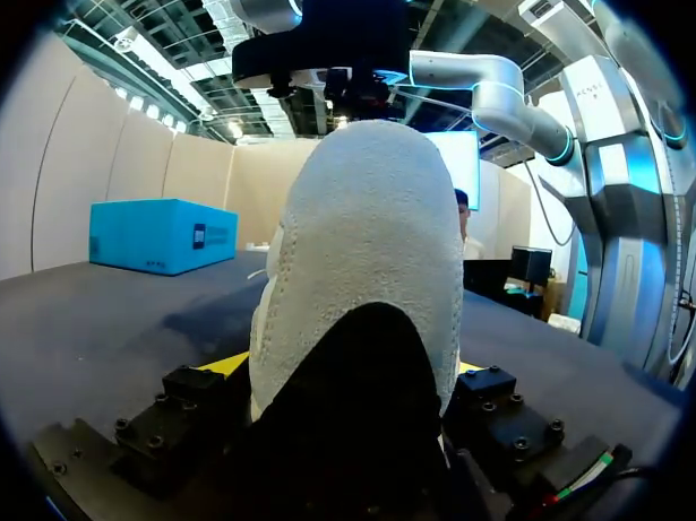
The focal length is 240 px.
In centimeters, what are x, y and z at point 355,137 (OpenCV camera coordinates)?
(0.4, -5.1, 9.0)

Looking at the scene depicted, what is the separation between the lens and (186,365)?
124mm

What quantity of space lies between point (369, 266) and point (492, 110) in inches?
19.65

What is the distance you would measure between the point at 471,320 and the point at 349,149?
1.027 feet

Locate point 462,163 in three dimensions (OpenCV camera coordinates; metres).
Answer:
(0.896, -0.762, 1.612)

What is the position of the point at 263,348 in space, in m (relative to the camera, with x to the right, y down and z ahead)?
(-0.030, 0.031, 0.076)

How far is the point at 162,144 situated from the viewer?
1.603m

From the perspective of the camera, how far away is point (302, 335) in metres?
0.074

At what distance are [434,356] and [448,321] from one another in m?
0.013

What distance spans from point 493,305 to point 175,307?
1.708 feet

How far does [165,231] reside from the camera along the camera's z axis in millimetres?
336

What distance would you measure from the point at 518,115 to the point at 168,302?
0.677 meters

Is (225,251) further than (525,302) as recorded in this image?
No

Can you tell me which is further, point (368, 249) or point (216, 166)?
point (216, 166)

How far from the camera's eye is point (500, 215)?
220.1cm

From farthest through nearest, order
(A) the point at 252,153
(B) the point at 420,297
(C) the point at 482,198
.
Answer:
(A) the point at 252,153
(C) the point at 482,198
(B) the point at 420,297

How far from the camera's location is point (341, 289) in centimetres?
7.6

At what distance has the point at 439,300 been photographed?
7.8cm

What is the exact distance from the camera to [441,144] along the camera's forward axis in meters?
1.703

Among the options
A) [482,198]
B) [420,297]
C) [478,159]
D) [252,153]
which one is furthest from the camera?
[252,153]

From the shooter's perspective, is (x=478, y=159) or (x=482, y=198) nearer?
(x=478, y=159)

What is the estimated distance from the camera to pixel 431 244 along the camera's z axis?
0.262ft

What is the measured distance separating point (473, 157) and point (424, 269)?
1916mm
